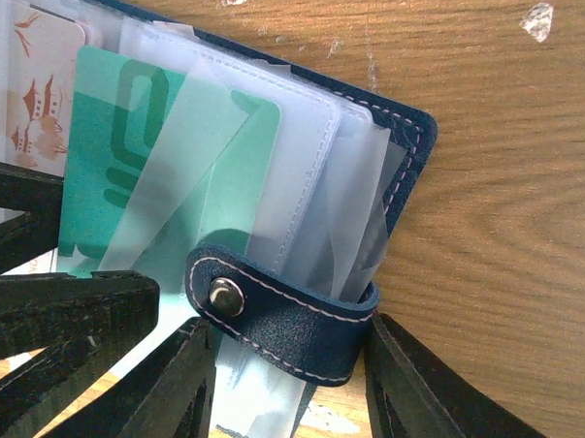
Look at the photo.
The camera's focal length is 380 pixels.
Prompt: Estimate the straight-line distance from the gripper tips to the teal card. [cm]
Response: 5.5

